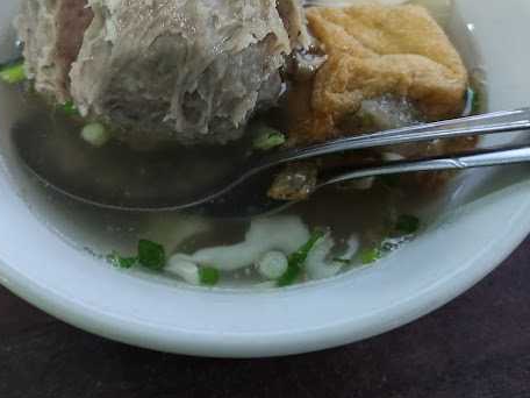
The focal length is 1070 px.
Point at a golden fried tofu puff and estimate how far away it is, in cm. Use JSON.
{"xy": [379, 72], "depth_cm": 29.5}
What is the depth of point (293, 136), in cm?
30.1
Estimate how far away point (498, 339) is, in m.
0.263
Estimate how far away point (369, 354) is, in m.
0.260
